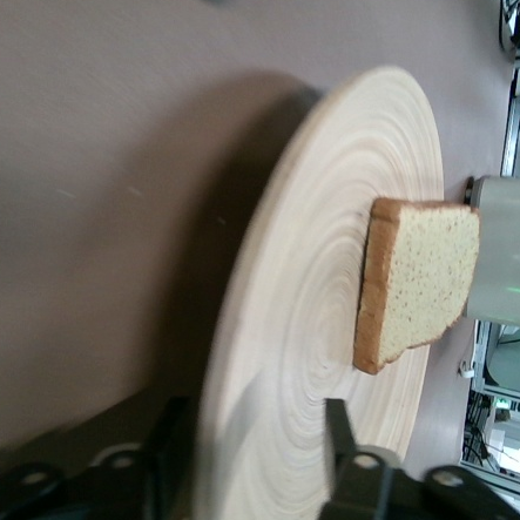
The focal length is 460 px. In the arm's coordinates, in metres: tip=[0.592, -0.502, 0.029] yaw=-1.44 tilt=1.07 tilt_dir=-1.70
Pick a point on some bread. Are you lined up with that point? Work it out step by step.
Bread: pixel (421, 244)
Where the gripper would land if lowered straight down: (245, 417)
Offset right in the picture ≈ 0.182 m
Offset up in the picture ≈ 0.018 m
Picture right, in the arm's axes = (cos(yaw), sin(yaw)) = (cos(-1.44), sin(-1.44)) = (0.130, -0.991)
Picture up, in the arm's axes = (-sin(yaw), cos(yaw)) = (0.991, 0.130)
Move = offset right × picture right + offset up × picture up = 0.182 × (0.130, -0.991) + 0.018 × (0.991, 0.130) = (0.041, -0.178) m
Target = tip + move = (0.592, -0.502) + (0.041, -0.178) = (0.633, -0.680) m
Distance to move = √(0.041² + (-0.178)²) = 0.183 m
Lined up (within 0.02 m)? 0.183 ≥ 0.02, so no
